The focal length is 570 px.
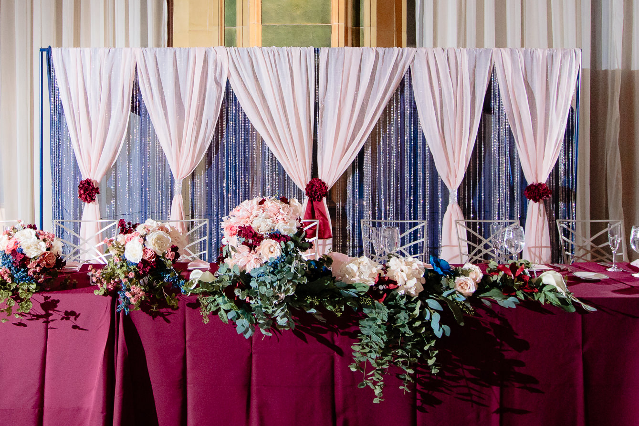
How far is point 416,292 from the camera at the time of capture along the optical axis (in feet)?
7.04

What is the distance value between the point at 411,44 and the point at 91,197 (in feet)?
11.7

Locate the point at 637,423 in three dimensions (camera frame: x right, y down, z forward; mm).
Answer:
(1290, 850, 2376)

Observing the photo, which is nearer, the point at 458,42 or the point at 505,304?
the point at 505,304

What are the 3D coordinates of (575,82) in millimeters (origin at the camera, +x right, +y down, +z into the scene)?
(2302, -1177, 5017)

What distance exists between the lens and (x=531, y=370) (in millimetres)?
2341

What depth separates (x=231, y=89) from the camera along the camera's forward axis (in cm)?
506

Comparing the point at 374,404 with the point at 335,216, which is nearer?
the point at 374,404

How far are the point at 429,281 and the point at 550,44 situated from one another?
14.4 ft

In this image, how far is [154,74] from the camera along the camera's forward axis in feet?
16.4

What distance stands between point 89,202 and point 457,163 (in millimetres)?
3327

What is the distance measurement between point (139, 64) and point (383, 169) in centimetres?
241

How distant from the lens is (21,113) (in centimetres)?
582

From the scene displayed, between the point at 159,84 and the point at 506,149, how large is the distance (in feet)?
10.5

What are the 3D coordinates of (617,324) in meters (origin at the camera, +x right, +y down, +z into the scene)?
(1.21, 0.45, 2.34)

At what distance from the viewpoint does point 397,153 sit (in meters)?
5.15

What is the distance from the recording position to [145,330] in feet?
7.82

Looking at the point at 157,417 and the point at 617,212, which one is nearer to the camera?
the point at 157,417

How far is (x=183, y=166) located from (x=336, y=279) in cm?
317

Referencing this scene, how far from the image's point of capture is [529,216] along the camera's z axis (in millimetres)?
5116

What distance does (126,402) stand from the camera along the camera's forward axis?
236cm
